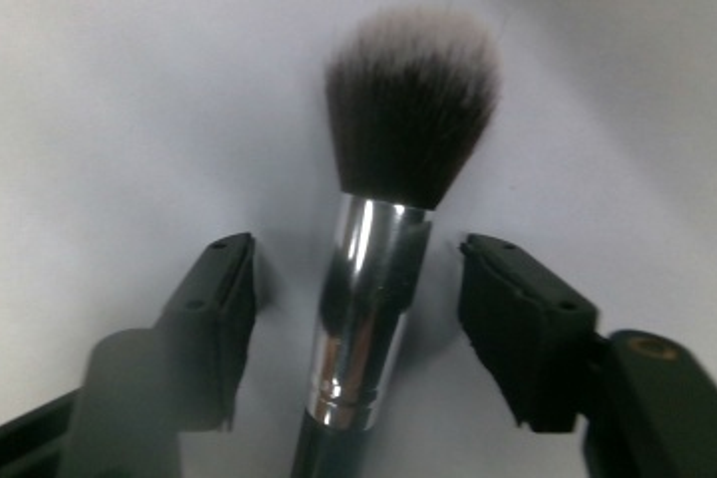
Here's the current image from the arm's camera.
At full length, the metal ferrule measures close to 2.0 inches.
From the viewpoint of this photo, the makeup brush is 3.0 inches away.
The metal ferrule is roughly 0.7 inches across.
